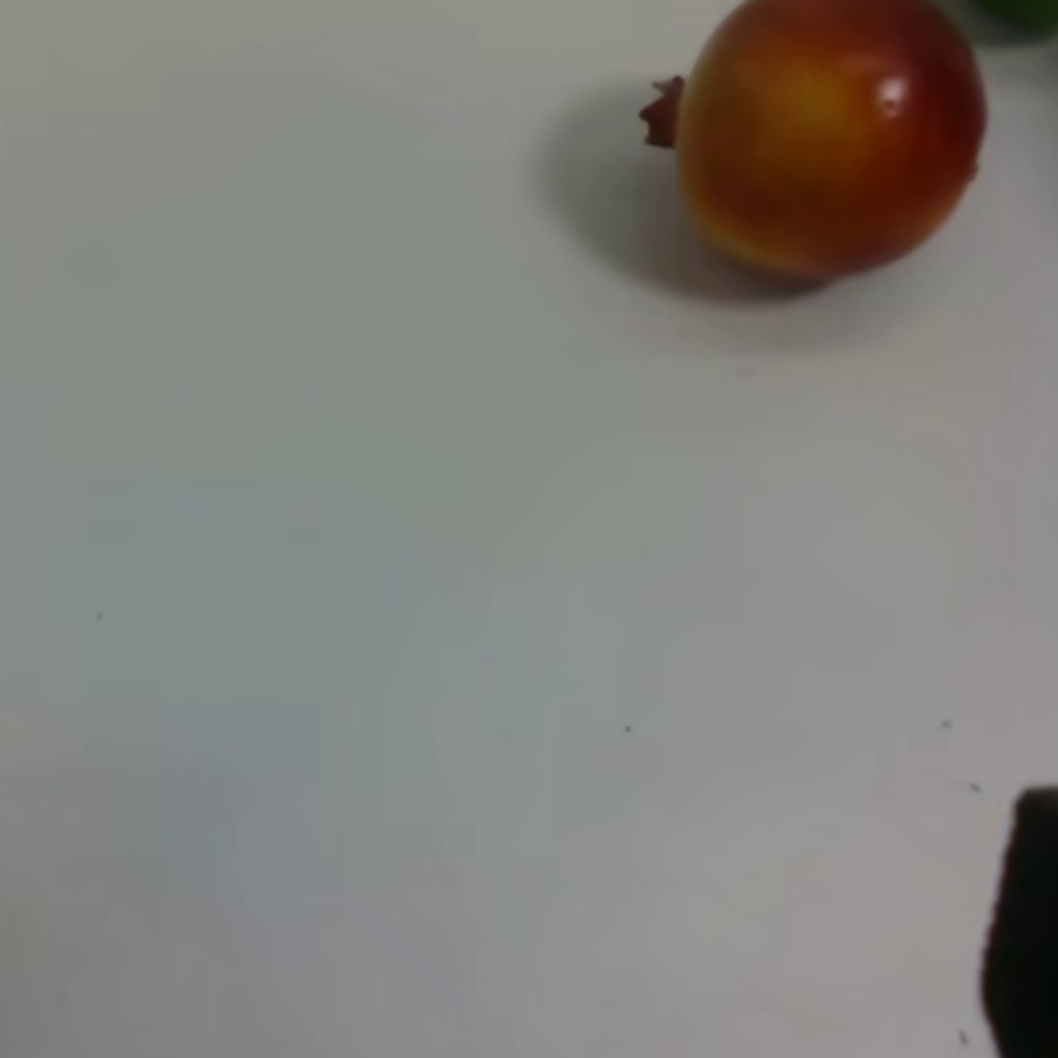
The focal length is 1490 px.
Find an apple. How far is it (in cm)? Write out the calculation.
Pixel: (828, 128)
Opposite edges: (745, 4), (910, 251)
Apparent size = √((910 − 745)² + (251 − 4)²) = 297 px
True size ≈ 8.1 cm
Distance = focal length × true size / apparent size = 1490 × 8.1 / 297 = 40.6 cm
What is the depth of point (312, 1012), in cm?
33.9
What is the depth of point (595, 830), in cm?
36.0
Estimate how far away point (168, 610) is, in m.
0.398
